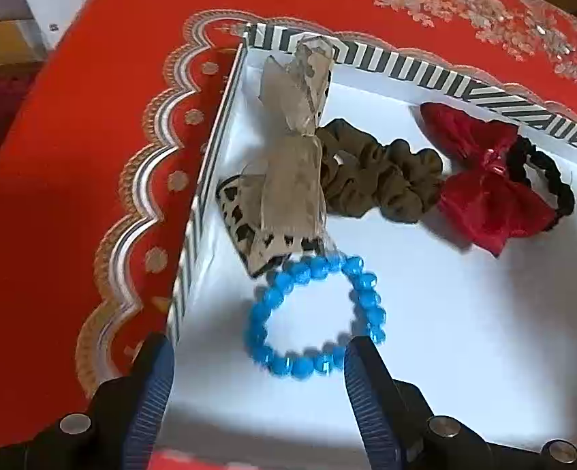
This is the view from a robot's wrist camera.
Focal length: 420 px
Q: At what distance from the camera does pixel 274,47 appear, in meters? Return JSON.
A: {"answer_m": 0.237}
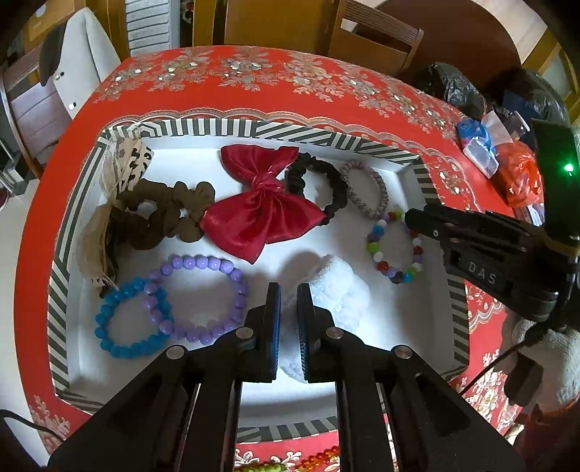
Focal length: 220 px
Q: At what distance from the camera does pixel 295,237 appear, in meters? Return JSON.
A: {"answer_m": 0.158}
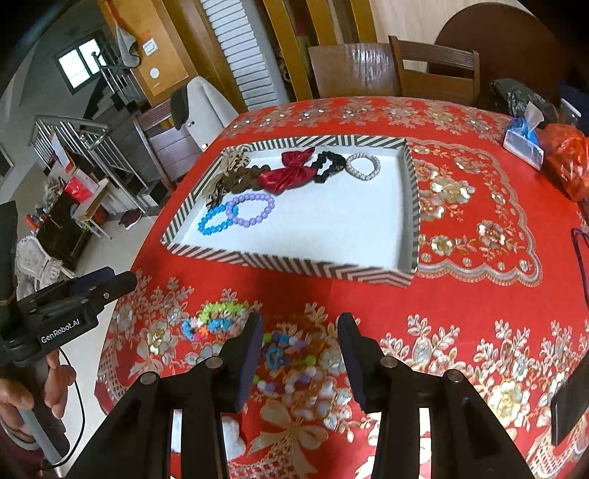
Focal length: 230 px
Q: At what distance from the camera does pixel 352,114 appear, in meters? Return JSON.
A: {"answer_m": 0.423}
